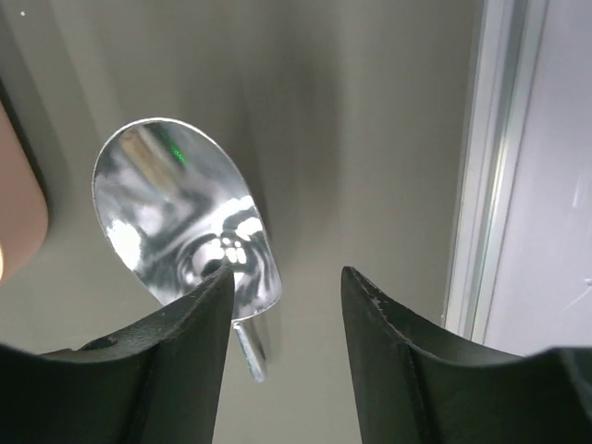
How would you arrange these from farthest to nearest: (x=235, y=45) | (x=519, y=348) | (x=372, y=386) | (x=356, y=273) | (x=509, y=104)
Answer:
(x=519, y=348) > (x=509, y=104) > (x=235, y=45) > (x=356, y=273) > (x=372, y=386)

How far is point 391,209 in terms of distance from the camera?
0.194 m

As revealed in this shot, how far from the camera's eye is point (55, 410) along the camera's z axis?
0.042 m

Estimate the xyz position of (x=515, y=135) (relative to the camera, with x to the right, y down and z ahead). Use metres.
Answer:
(0.113, -0.046, 0.185)

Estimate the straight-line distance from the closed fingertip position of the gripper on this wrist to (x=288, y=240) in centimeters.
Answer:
5.3

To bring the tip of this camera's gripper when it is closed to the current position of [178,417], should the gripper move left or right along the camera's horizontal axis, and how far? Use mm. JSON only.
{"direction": "left", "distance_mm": 21}

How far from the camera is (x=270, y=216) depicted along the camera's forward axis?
193mm

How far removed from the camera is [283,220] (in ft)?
0.639

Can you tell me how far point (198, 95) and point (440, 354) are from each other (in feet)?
0.480

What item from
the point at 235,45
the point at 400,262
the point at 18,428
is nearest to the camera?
the point at 18,428

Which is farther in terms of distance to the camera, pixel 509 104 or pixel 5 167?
pixel 509 104

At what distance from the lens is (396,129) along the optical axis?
175 millimetres

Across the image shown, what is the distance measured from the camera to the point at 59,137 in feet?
0.558

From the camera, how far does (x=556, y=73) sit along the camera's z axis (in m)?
0.171

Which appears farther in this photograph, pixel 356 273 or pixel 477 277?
pixel 477 277

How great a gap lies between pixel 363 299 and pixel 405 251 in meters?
0.109

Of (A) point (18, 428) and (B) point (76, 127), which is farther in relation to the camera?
(B) point (76, 127)

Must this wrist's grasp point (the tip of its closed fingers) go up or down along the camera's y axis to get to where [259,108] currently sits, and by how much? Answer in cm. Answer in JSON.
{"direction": "up", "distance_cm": 7.4}

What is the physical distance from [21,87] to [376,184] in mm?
171

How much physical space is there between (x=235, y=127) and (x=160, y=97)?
0.036 m

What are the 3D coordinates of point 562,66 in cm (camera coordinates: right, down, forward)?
(12.6, -7.5, 16.9)

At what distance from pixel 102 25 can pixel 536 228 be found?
239 millimetres

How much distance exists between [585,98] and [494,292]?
0.380 feet

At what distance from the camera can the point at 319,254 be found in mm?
205

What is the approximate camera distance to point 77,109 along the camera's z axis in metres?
0.165

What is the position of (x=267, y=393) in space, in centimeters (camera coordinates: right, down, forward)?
(-2.0, 12.0, 25.7)

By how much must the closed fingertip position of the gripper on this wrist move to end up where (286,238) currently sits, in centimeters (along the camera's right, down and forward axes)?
(-0.2, -1.3, 5.1)
